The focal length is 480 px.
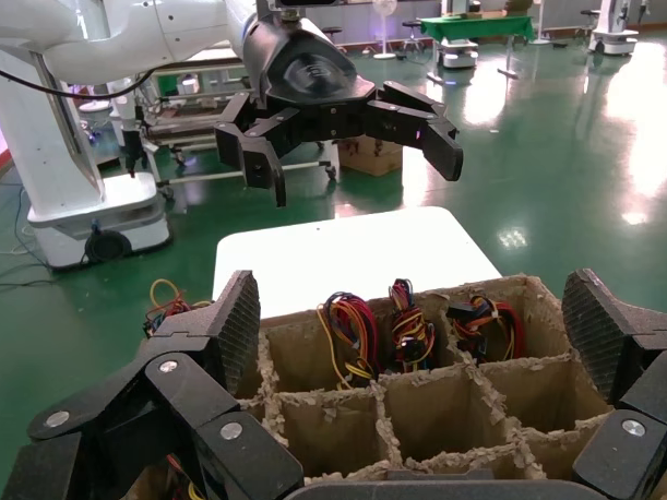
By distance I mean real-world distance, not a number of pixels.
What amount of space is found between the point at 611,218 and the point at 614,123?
1.68 metres

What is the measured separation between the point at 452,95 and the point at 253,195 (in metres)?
2.60

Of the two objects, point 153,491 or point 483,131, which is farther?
point 483,131

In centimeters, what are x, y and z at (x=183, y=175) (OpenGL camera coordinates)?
(-106.6, 53.6, -354.6)

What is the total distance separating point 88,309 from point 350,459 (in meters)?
2.29

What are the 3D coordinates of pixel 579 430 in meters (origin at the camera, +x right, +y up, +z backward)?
(0.186, -0.137, -0.341)

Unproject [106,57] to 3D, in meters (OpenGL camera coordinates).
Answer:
(-0.240, 0.205, -0.532)

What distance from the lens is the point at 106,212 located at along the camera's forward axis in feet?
8.51

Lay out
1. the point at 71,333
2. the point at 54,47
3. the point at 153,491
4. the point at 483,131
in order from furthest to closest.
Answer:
the point at 483,131, the point at 71,333, the point at 54,47, the point at 153,491

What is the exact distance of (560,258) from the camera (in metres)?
2.33

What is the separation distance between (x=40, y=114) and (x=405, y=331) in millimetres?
2399

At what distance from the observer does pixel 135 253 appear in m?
2.77

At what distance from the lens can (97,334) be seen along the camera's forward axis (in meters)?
2.21

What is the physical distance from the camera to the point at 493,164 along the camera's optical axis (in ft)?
10.95

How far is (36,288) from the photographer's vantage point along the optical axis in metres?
2.56

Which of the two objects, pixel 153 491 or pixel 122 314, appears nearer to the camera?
pixel 153 491

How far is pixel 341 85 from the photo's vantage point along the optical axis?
0.33m

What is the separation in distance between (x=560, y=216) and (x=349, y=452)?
2637 mm

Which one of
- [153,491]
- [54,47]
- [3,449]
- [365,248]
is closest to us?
[153,491]

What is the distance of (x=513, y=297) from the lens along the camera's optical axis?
46.9 cm

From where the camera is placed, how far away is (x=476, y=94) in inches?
187.55

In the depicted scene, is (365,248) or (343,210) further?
(343,210)

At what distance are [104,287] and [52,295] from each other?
24.3cm
